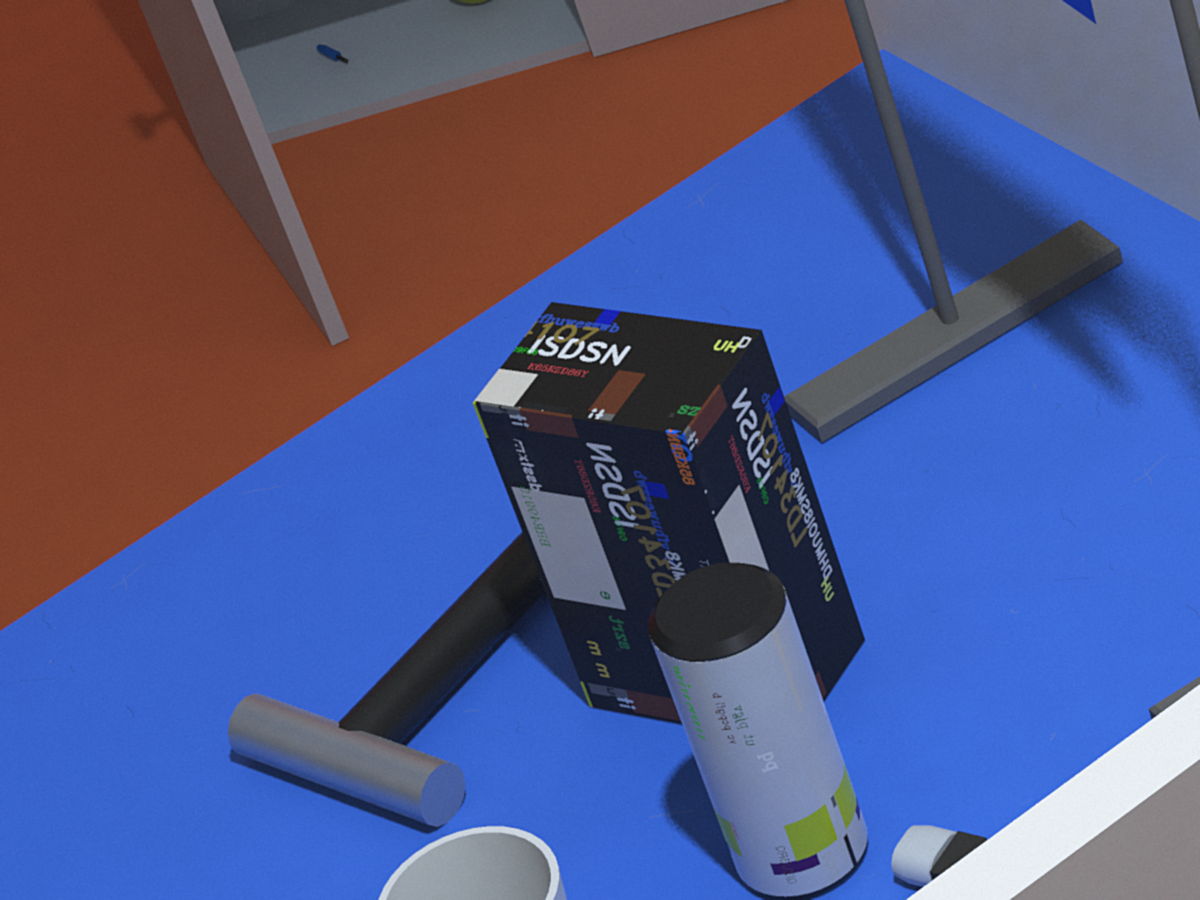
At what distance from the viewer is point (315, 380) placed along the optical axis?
11.312 ft

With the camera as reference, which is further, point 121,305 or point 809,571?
point 121,305

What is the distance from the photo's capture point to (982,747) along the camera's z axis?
71.92 inches

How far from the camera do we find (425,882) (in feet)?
5.626

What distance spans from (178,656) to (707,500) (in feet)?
1.091

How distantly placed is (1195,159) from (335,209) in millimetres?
1665

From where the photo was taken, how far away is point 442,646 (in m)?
1.931

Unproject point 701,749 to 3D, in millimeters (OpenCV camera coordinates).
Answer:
(38, 113, 1750)

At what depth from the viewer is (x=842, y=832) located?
177.8 centimetres

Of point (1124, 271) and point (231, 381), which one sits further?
point (231, 381)

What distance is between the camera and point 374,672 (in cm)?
196.9

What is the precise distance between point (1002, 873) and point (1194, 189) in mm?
957

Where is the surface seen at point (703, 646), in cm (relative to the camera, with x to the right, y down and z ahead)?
(3.8, 7.2, 171.1)

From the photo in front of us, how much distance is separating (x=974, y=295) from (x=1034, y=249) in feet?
0.121

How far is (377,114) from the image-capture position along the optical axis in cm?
370.3

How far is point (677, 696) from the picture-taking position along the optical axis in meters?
1.737

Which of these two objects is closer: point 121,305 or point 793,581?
point 793,581
